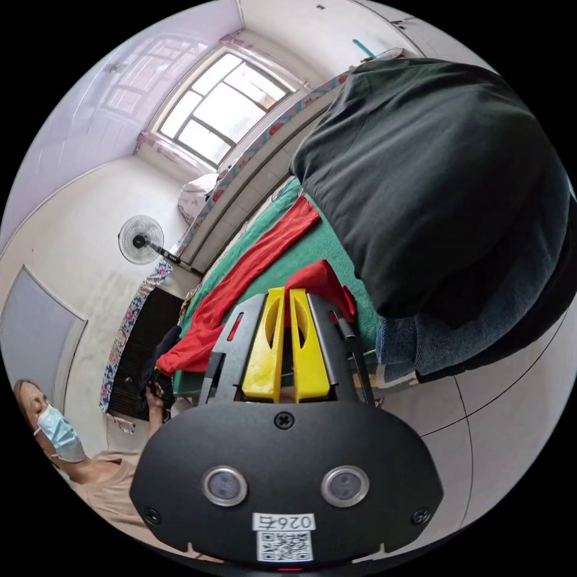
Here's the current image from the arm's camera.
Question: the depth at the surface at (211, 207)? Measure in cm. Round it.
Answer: 142 cm

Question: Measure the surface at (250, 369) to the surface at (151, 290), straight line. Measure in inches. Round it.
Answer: 75 in

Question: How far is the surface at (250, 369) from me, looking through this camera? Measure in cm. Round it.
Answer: 7 cm

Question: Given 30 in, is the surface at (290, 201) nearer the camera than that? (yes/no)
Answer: yes

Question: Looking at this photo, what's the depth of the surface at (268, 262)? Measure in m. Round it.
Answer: 0.44 m

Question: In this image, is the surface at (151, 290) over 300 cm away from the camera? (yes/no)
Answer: no

